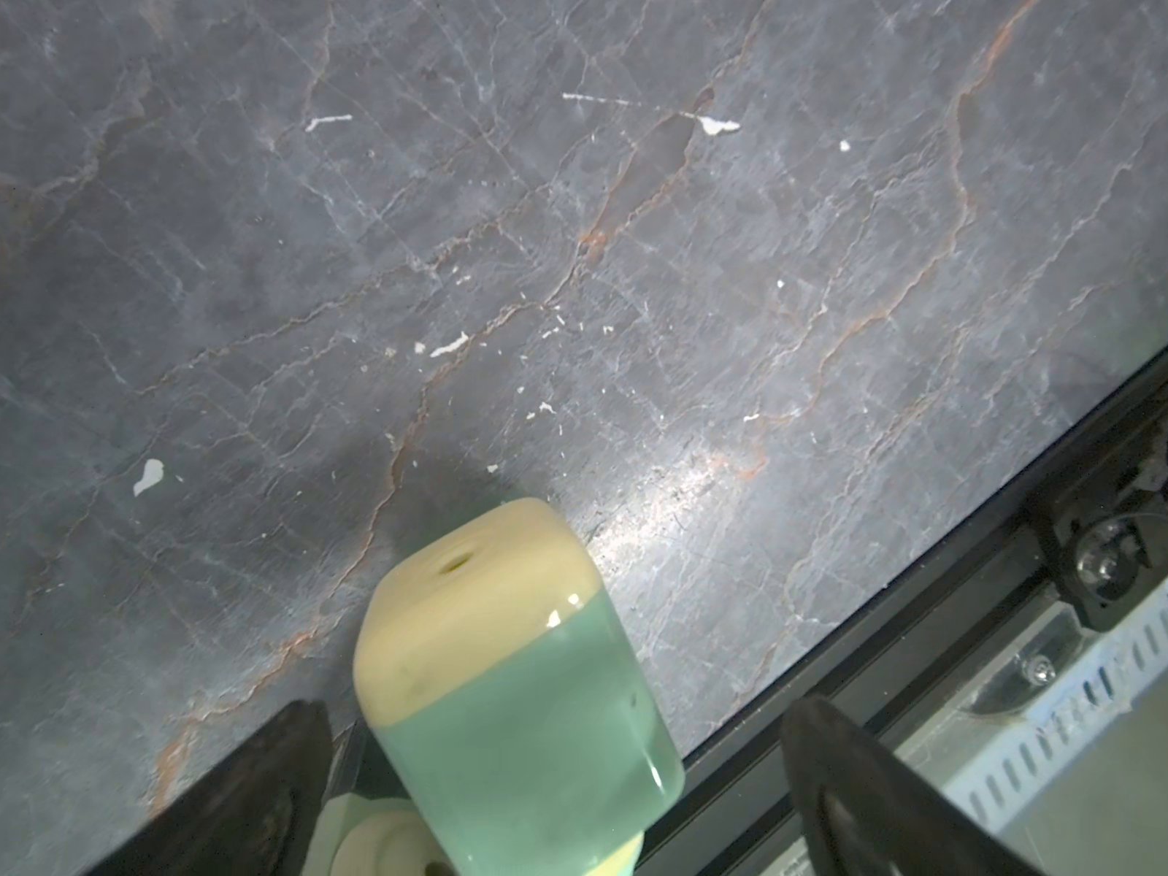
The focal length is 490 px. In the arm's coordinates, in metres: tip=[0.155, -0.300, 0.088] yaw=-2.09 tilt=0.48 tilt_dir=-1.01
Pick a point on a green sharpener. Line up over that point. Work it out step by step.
Green sharpener: pixel (510, 682)
Going straight down, the gripper lands at: (551, 713)
Offset right in the picture ≈ -0.008 m
Offset up in the picture ≈ 0.006 m
Picture right, in the arm's axes = (cos(yaw), sin(yaw)) = (cos(-2.09), sin(-2.09)) = (-0.496, -0.868)
Picture up, in the arm's axes = (-sin(yaw), cos(yaw)) = (0.868, -0.496)
Move = offset right · picture right + offset up · picture up = -0.008 · (-0.496, -0.868) + 0.006 · (0.868, -0.496) = (0.009, 0.004) m
Target = tip + move = (0.155, -0.300) + (0.009, 0.004) = (0.164, -0.296) m
Distance to move = √(0.009² + 0.004²) = 0.010 m
Lined up already (within 0.02 m)? 0.010 < 0.02, so yes
